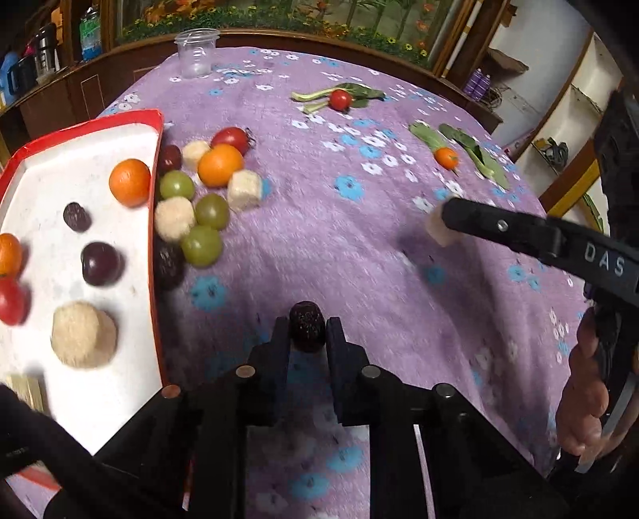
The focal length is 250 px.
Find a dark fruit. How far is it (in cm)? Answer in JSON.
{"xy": [307, 325], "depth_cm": 12.0}
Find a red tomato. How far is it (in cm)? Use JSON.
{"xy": [340, 100], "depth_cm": 27.9}
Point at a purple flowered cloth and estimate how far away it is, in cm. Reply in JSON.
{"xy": [475, 316], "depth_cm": 17.1}
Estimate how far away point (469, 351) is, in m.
0.15
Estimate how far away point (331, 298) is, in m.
0.15
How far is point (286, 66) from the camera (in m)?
0.38
